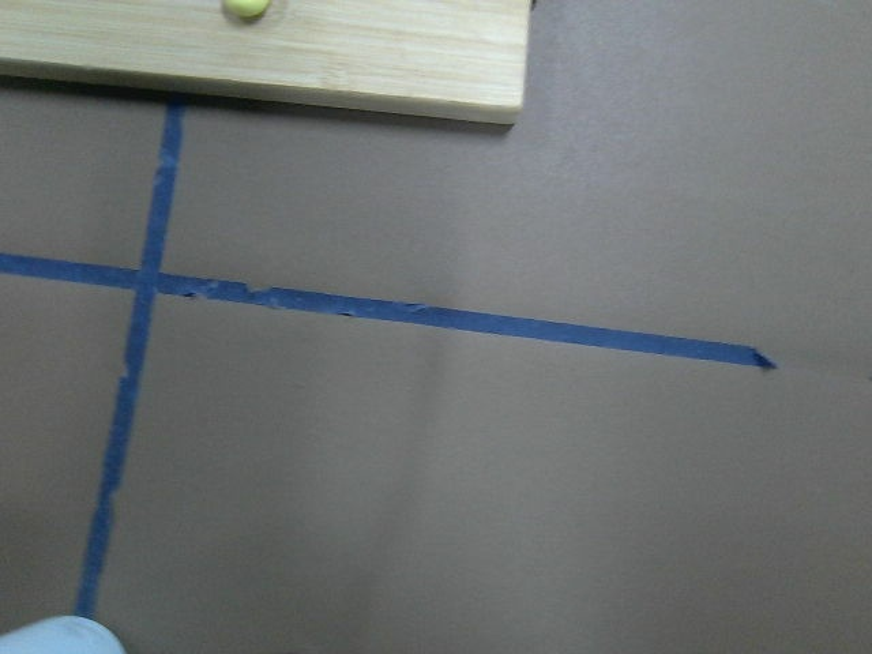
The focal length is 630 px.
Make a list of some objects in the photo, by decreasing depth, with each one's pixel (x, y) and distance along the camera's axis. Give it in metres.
- wooden board: [454, 59]; 0.318 m
- blue tape: [172, 285]; 0.312 m
- blue tape: [146, 281]; 0.311 m
- blue tape: [14, 265]; 0.307 m

